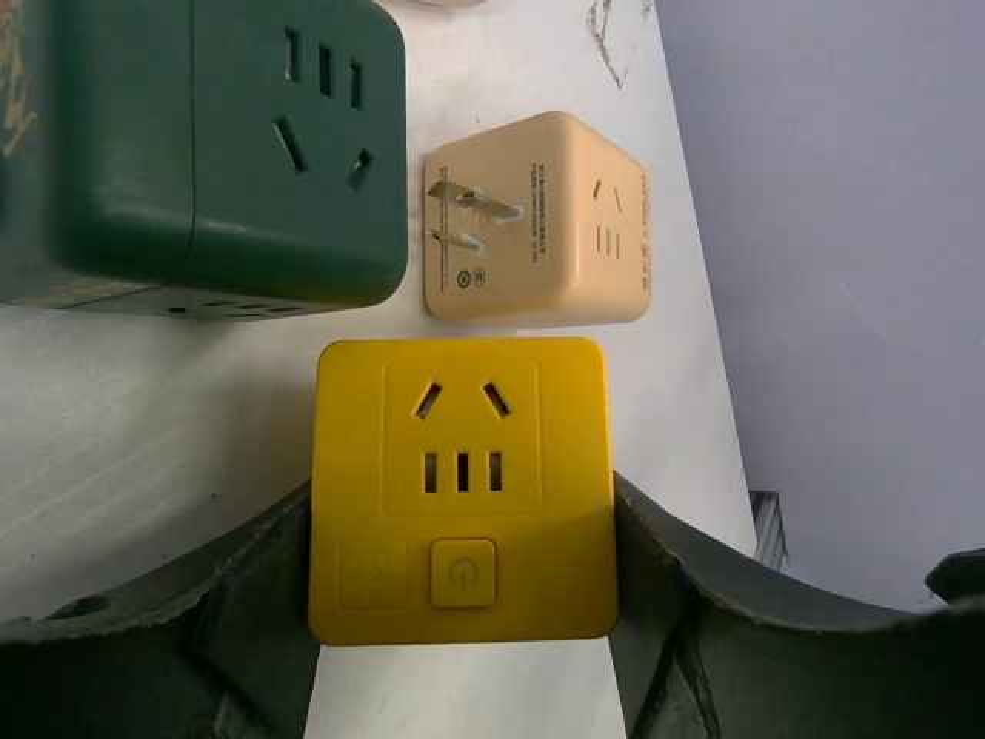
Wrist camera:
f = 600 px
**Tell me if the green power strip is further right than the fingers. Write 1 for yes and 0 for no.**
0

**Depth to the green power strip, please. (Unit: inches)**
about 3.1 in

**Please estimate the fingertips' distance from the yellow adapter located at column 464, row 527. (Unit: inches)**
about 1.5 in

